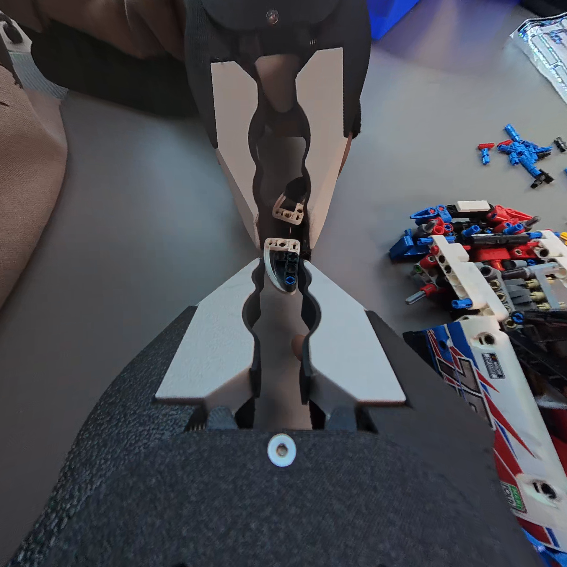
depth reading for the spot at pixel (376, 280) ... 0.181 m
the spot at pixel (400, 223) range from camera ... 0.200 m
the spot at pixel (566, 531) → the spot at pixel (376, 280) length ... 0.141 m
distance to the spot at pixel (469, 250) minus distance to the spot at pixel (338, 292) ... 0.065 m
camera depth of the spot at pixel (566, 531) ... 0.097 m
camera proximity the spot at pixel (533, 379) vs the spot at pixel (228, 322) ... the spot at pixel (228, 322)
